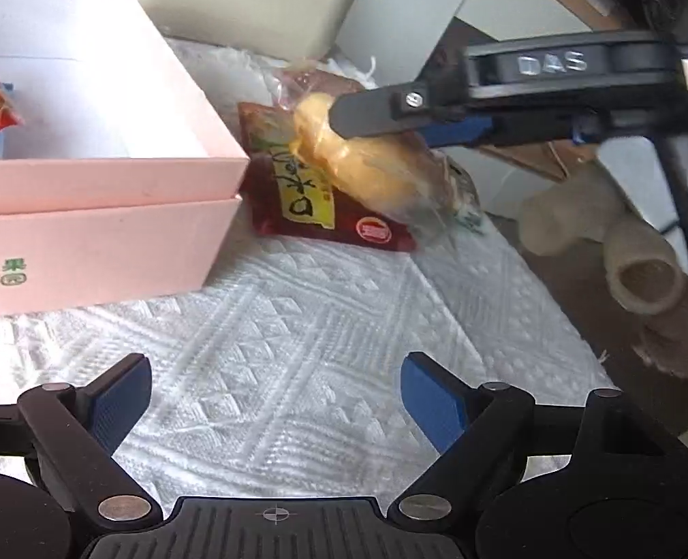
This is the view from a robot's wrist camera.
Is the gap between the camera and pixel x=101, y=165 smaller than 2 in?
Nope.

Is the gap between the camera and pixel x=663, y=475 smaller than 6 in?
Yep.

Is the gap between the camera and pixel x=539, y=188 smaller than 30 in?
Nope.

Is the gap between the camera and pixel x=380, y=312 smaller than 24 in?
Yep.

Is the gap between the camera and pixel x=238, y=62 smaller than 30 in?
Yep.

